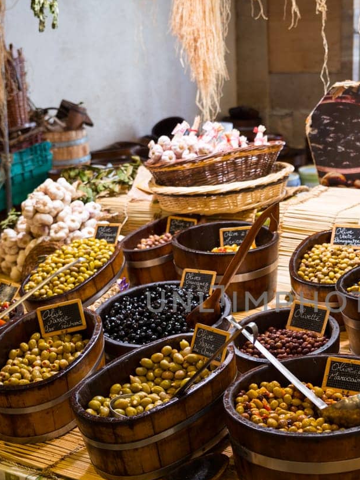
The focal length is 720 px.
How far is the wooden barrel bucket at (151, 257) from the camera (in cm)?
361.5
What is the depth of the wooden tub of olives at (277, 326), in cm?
257.0
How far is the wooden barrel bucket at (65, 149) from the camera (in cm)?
518.8
